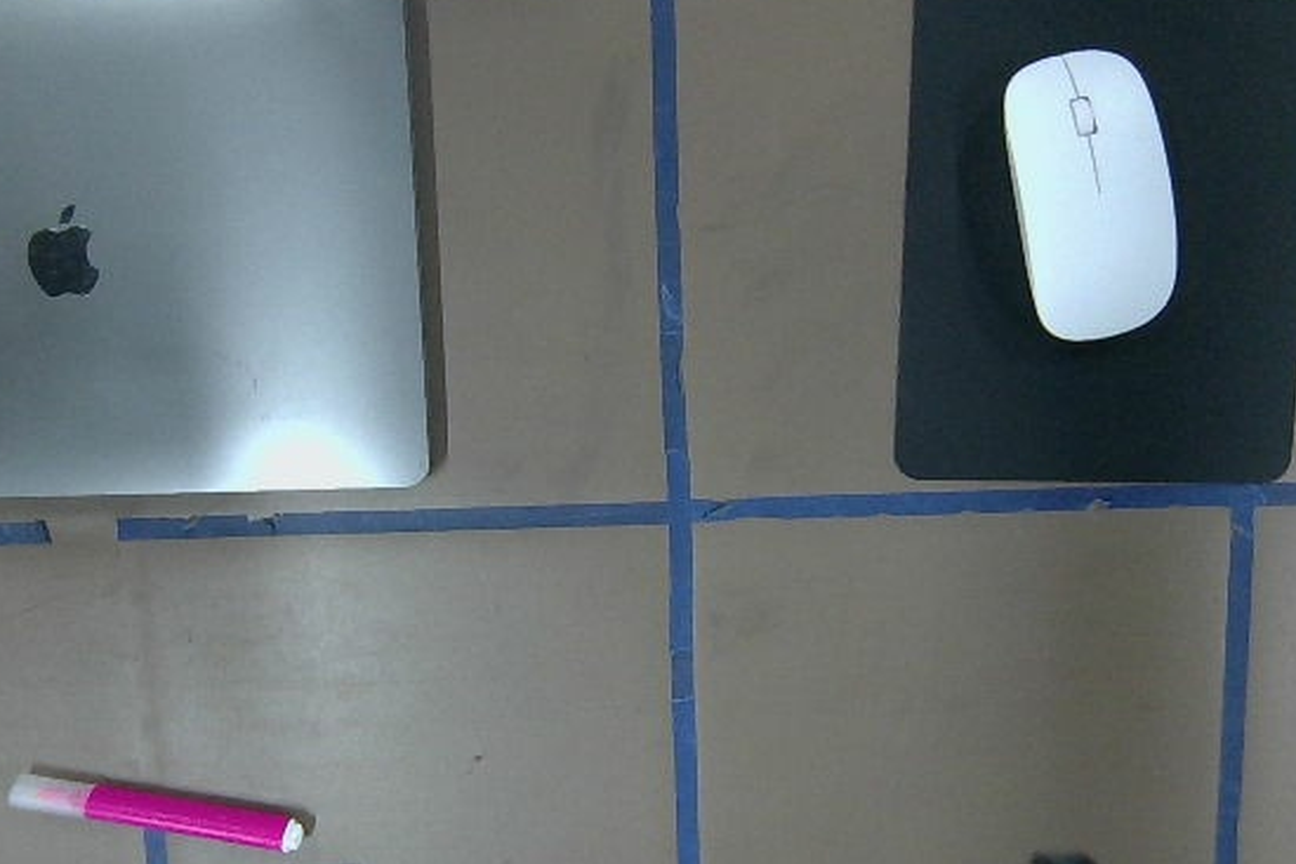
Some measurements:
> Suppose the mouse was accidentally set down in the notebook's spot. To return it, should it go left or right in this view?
right
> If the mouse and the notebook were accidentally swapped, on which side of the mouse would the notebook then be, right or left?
right
